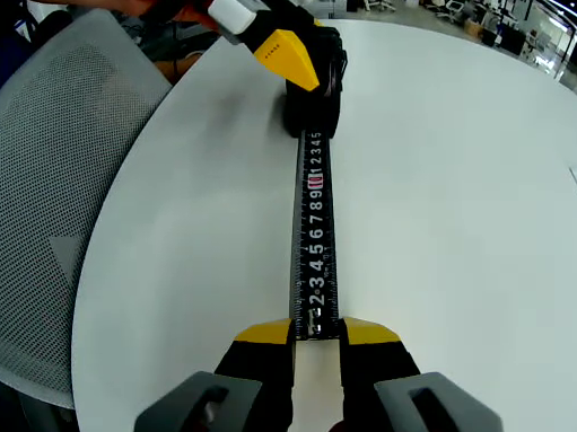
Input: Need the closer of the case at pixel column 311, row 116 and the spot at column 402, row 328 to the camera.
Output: the spot at column 402, row 328
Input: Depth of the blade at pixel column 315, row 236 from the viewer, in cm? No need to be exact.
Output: 14cm
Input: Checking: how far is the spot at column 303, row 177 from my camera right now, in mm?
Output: 160mm
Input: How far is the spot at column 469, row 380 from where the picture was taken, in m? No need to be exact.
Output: 0.09m
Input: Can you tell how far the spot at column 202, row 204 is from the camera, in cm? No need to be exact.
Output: 18cm
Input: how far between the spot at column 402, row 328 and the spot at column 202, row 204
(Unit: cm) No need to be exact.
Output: 16cm
